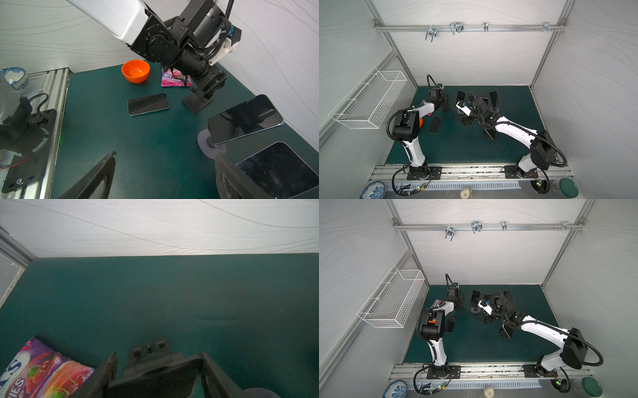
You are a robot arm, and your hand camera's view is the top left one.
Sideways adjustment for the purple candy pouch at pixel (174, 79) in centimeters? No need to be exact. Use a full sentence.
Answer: The side offset from the fingertips to the purple candy pouch at pixel (174, 79) works out to 4 centimetres to the right.
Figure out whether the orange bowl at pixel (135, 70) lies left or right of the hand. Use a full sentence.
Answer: To reach the orange bowl at pixel (135, 70), the hand has to go left.
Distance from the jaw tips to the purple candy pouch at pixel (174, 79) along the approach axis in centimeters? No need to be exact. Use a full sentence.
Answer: Along the tool axis, the purple candy pouch at pixel (174, 79) sits beyond the tool tip by 40 centimetres.
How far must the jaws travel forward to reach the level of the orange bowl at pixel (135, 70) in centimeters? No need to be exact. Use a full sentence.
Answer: The forward offset of the orange bowl at pixel (135, 70) from the gripper's fingertips along the tool axis is 43 centimetres.
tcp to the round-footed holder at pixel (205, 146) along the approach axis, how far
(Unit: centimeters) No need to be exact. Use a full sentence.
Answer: Along the tool axis, the round-footed holder at pixel (205, 146) sits beyond the tool tip by 18 centimetres.
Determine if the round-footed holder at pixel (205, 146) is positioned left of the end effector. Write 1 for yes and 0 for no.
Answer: 0
